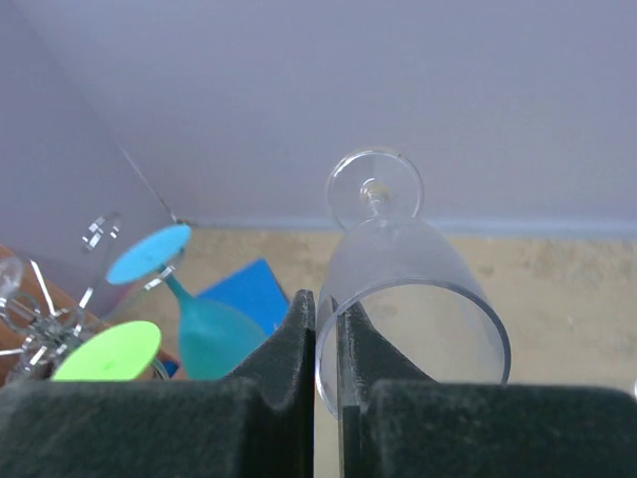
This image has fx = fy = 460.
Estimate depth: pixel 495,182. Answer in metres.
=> 0.678 metres.
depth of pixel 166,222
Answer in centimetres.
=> 108.8 centimetres.
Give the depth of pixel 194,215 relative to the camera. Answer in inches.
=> 41.4 inches.
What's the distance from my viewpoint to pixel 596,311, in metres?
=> 0.556 metres.
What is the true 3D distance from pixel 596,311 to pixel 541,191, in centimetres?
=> 19.0 centimetres.
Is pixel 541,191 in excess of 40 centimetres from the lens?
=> Yep.
